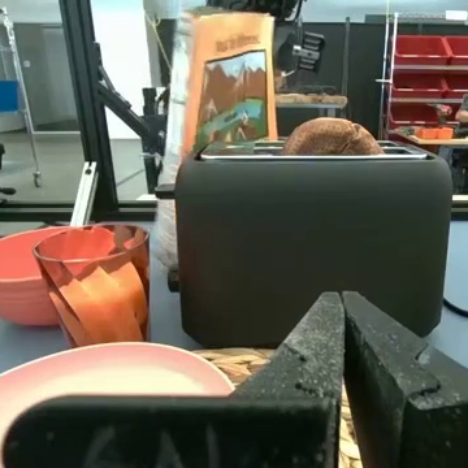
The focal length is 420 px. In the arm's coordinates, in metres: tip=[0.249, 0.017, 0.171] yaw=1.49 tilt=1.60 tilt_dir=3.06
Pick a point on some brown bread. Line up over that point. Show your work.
Brown bread: at (330, 135)
Going straight down, the gripper lands: below the picture
Error right in the picture ≈ 0.017 m
Error up in the picture ≈ 0.252 m
Picture right, in the arm's axes = (cos(yaw), sin(yaw)) = (cos(1.49), sin(1.49)) = (0.081, 0.997)
Picture up, in the arm's axes = (-sin(yaw), cos(yaw)) = (-0.997, 0.081)
Move = error right × picture right + error up × picture up = 0.017 × (0.081, 0.997) + 0.252 × (-0.997, 0.081) = (-0.250, 0.037) m
New position = tip + move = (0.249, 0.017) + (-0.250, 0.037) = (-0.001, 0.054) m
Distance to move = √((-0.250)² + 0.037²) = 0.253 m
Lined up to begin with (within 0.02 m)? 0.253 ≥ 0.02, so no
